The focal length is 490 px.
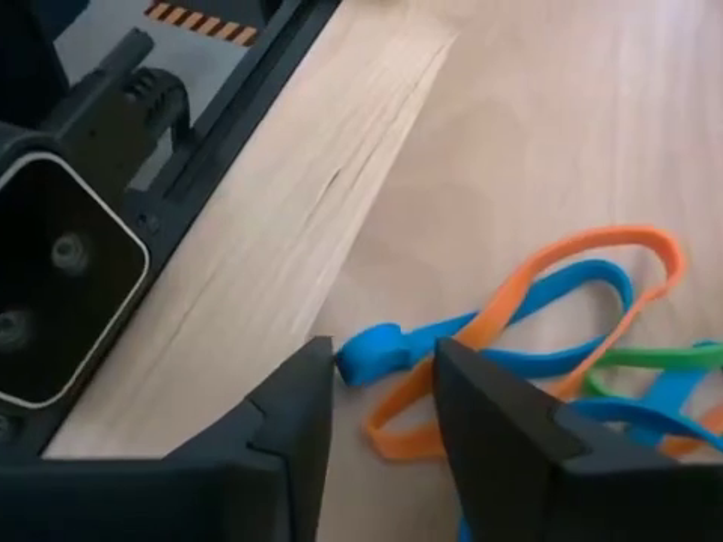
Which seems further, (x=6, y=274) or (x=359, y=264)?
(x=359, y=264)

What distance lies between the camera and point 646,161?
0.14 m

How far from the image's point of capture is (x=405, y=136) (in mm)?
144

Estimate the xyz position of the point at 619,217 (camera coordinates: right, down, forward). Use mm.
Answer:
(67, -14, 129)

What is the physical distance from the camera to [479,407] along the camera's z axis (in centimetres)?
8.1

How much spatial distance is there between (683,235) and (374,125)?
87 mm

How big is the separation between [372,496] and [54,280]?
0.08m

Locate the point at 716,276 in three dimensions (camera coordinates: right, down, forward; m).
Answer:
(0.086, 0.001, 0.120)

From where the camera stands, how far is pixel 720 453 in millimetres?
87

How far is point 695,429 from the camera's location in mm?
87

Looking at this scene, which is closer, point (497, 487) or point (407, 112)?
point (497, 487)

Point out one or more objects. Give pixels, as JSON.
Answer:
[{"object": "blue band", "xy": [371, 357]}]

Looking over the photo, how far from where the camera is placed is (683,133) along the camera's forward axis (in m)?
0.14

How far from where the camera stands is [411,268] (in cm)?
12.5

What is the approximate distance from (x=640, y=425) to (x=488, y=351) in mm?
32

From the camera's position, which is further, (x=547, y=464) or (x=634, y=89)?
(x=634, y=89)

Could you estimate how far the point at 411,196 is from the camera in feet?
0.44

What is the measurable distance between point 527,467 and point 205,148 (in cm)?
12.3
